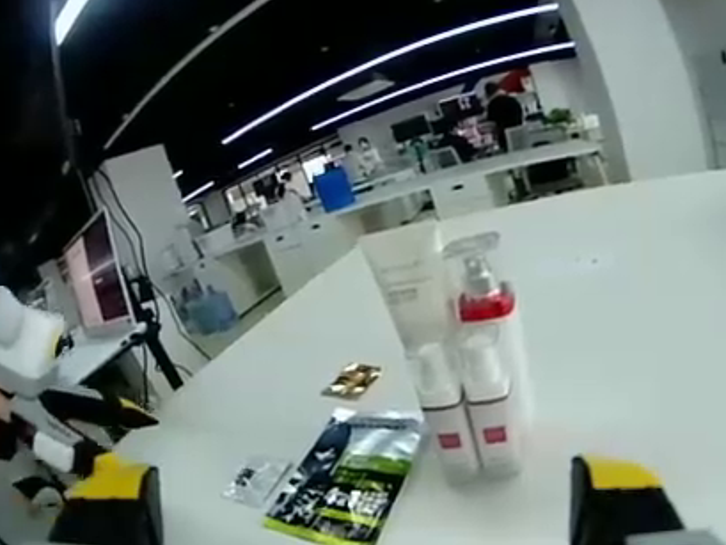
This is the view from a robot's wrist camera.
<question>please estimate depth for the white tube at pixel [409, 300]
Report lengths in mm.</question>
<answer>259</answer>
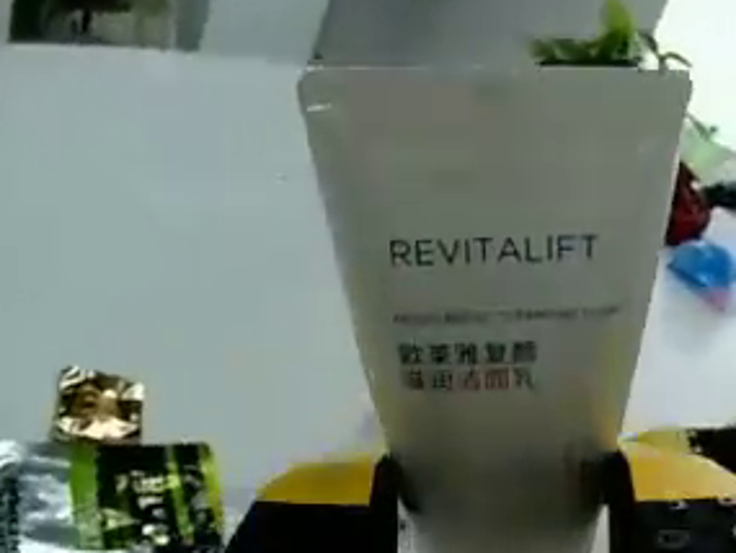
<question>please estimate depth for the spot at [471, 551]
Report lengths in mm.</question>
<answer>111</answer>
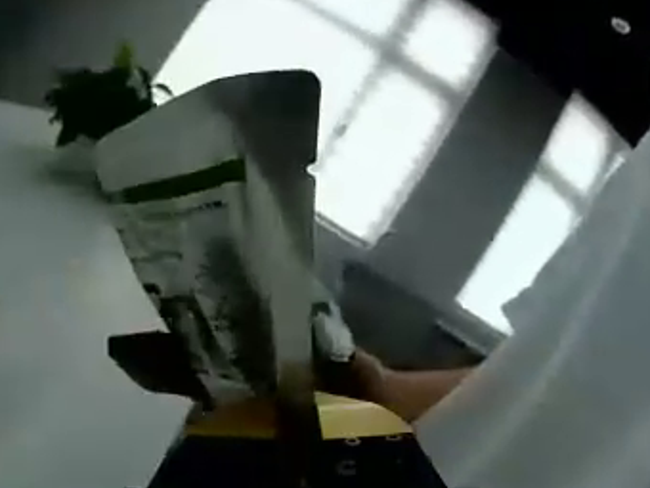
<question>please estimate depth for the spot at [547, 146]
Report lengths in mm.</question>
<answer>2410</answer>
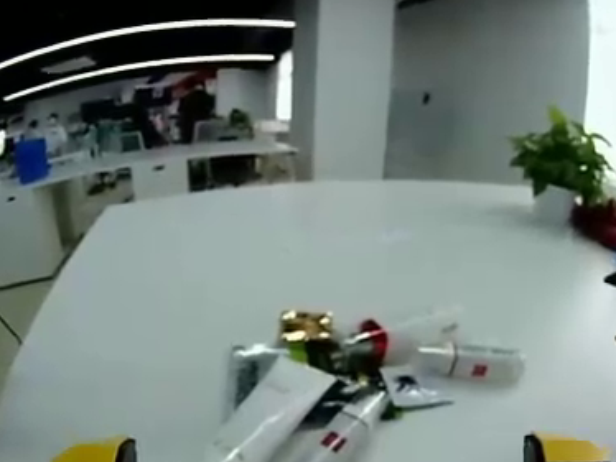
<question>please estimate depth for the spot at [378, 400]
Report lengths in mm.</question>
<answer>261</answer>
